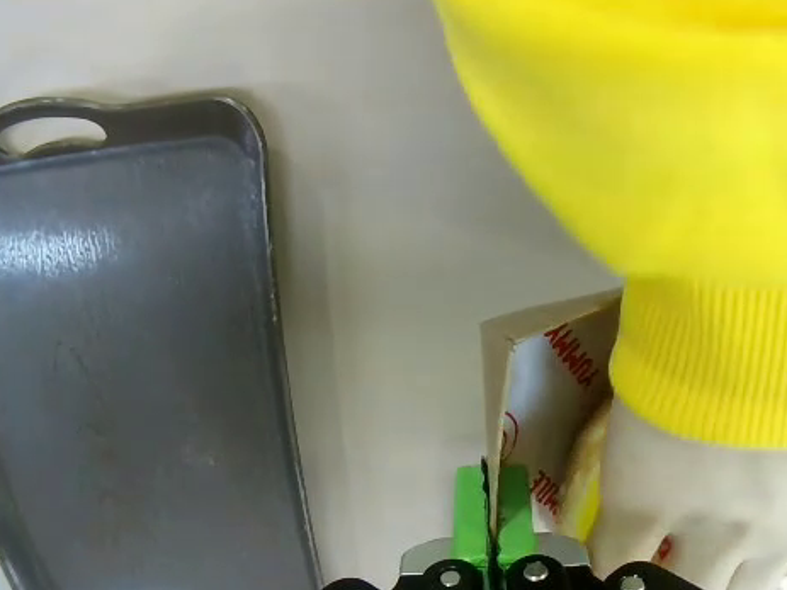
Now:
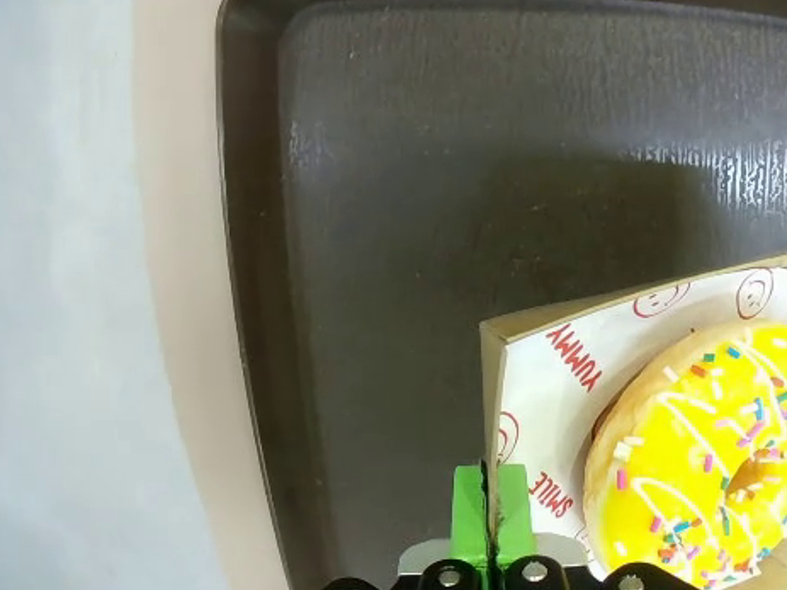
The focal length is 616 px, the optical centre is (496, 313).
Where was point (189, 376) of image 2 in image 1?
out of view
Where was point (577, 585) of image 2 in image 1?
on the gripper
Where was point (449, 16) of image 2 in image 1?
[8, 179]
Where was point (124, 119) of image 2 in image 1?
out of view
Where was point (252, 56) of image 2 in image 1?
out of view
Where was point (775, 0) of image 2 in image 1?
[180, 127]
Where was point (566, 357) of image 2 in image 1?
moved
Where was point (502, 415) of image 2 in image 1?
moved
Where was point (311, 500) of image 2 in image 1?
[10, 519]
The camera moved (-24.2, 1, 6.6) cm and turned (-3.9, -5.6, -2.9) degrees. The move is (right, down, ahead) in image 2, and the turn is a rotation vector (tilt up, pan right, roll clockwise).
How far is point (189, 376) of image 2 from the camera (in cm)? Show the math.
Same point in image 1: out of view, so can't triangulate
Depth by eye: about 31.4 cm
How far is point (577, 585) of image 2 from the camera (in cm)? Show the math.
Same point in image 1: it moves with the camera, so can't triangulate
Depth by eye: about 10.1 cm
